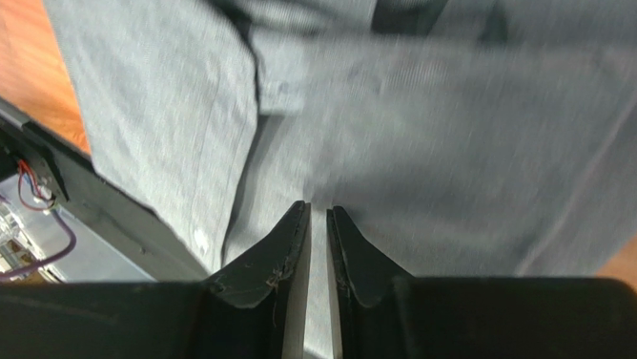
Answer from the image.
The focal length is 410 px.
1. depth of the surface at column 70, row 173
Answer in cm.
41.0 cm
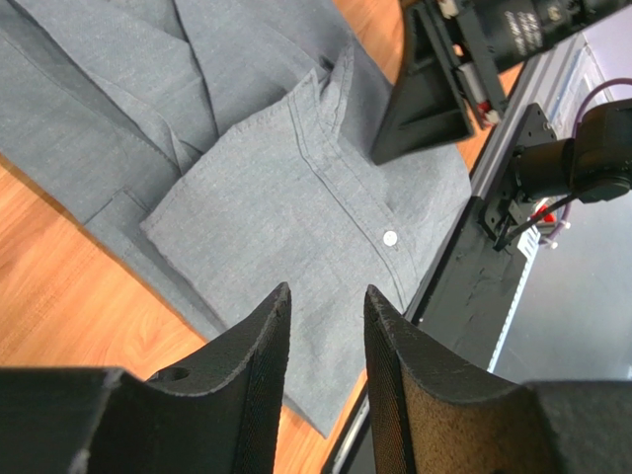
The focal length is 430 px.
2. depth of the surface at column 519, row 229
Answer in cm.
48.0 cm
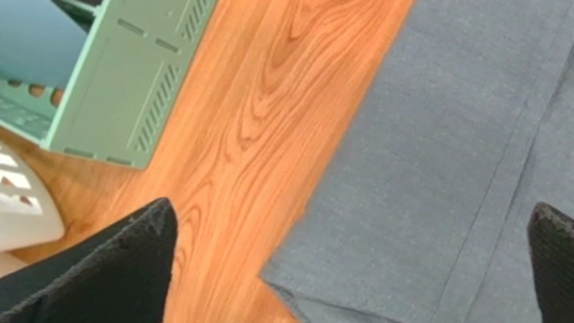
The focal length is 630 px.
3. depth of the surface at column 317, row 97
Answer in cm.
39.7 cm
